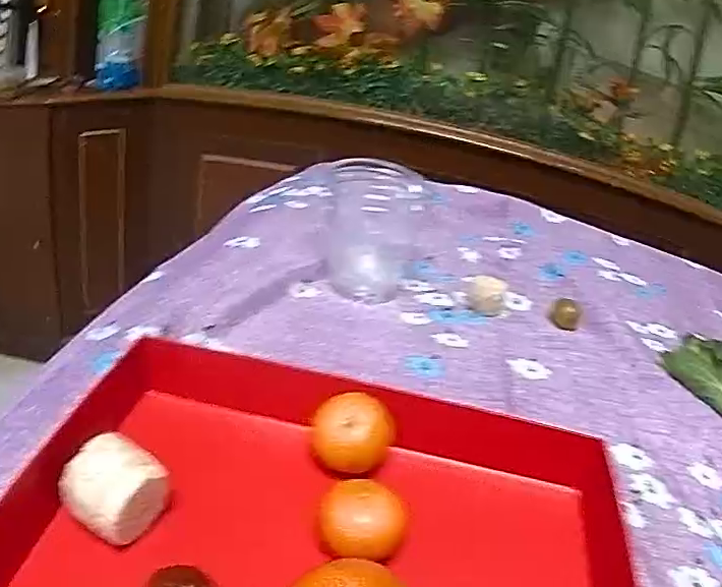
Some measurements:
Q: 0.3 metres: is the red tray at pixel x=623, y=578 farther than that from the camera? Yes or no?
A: No.
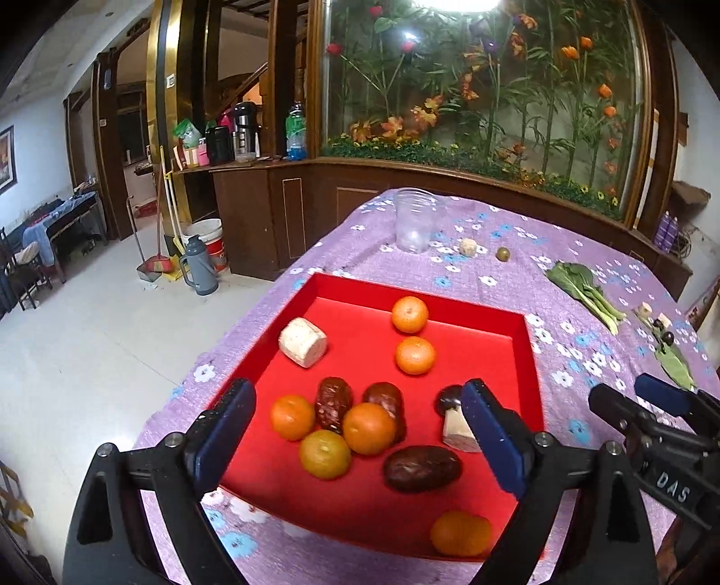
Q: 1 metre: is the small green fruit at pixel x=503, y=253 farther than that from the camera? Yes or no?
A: No.
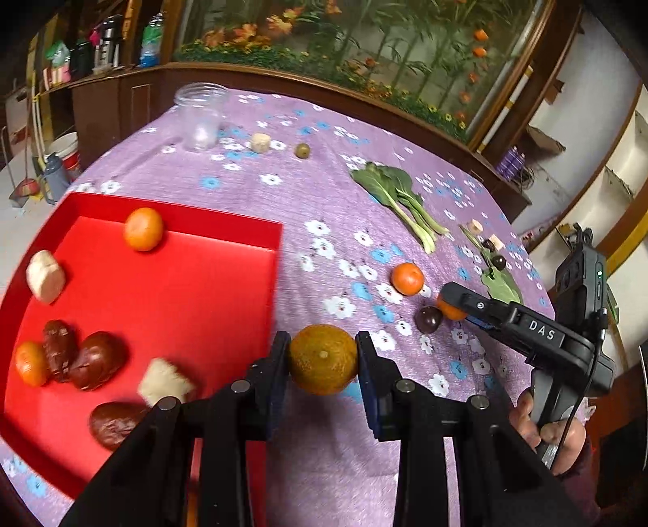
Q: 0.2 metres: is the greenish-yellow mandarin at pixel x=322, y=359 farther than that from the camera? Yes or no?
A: No.
